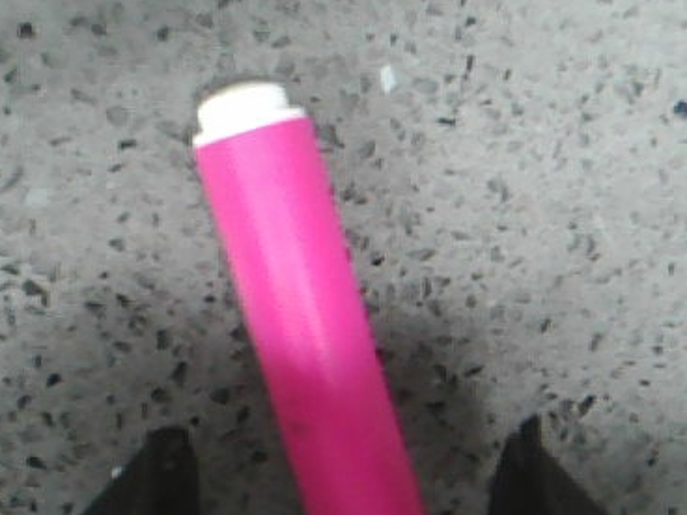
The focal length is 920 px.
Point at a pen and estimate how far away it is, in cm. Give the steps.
Position in the image: (318, 428)
Edge pixels: (280, 428), (389, 394)
Size in pixels = √((389 − 280)² + (428 − 394)²) = 114 px
True size ≈ 1.5 cm
Distance from the camera = focal length × true size ÷ size in pixels = 920 × 1.5 ÷ 114 = 12.1 cm
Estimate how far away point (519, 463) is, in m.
0.105
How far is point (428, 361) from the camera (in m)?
0.133
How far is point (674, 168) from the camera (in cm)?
14.0
